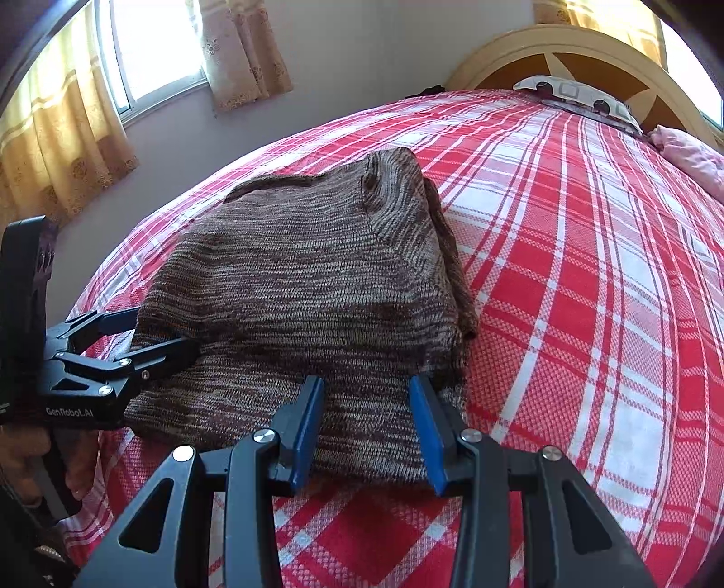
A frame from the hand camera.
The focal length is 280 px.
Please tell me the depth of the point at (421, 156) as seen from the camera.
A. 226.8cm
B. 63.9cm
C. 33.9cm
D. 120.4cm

C

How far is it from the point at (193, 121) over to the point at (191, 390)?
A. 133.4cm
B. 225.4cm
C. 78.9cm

A

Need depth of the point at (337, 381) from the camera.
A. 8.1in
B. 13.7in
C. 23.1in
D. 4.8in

D

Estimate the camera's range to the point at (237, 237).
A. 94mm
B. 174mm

B

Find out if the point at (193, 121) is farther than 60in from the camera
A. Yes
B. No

B

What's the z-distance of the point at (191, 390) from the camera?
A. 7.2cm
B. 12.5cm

B

